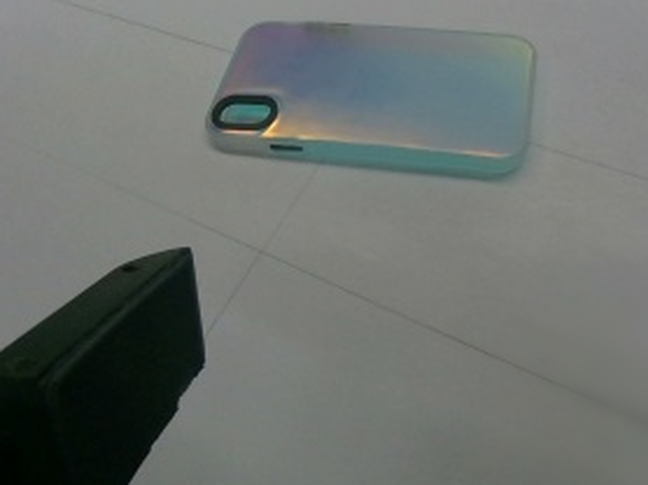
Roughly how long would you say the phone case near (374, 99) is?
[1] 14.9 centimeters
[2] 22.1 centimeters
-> [1] 14.9 centimeters
